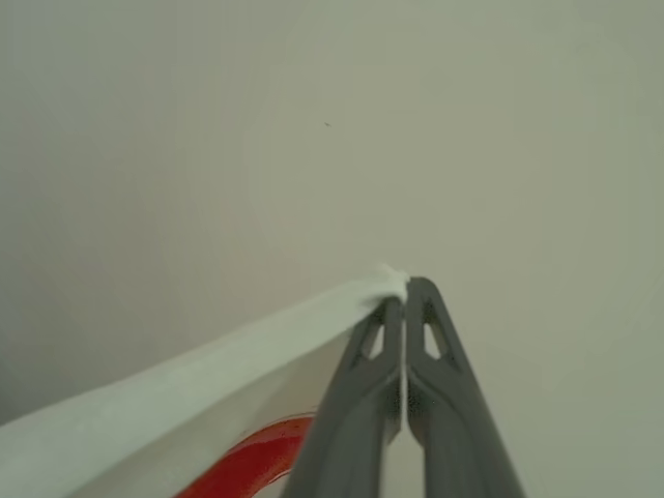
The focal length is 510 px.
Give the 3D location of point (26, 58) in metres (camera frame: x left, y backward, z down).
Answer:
(0.193, -0.353, -0.122)

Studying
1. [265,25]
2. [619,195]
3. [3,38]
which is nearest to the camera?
[619,195]

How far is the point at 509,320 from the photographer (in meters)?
0.291

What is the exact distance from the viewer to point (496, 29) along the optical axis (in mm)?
265

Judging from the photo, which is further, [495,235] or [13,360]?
[13,360]

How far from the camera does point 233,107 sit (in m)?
0.317

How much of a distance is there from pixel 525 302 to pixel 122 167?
0.265 metres

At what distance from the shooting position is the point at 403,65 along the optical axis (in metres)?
0.283

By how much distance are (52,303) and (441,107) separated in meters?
0.296

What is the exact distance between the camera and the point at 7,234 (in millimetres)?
383

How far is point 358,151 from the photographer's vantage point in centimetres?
29.9

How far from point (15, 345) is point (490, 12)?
15.36 inches

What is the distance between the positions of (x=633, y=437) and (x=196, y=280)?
288mm

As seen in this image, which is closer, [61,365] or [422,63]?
[422,63]

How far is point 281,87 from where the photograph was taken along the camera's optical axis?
30.6 centimetres

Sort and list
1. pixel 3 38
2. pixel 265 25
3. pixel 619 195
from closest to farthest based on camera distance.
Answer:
pixel 619 195, pixel 265 25, pixel 3 38

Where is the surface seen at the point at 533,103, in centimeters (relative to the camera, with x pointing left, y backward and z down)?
(-11.1, -26.5, -8.0)

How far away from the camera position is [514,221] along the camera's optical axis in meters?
0.279

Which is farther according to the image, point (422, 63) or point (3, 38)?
point (3, 38)

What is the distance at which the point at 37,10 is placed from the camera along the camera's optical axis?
345 millimetres

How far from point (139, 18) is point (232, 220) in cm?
13.4

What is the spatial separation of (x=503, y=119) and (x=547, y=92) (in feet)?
0.090

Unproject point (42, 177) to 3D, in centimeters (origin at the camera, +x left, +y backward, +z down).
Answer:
(18.8, -36.6, -4.7)
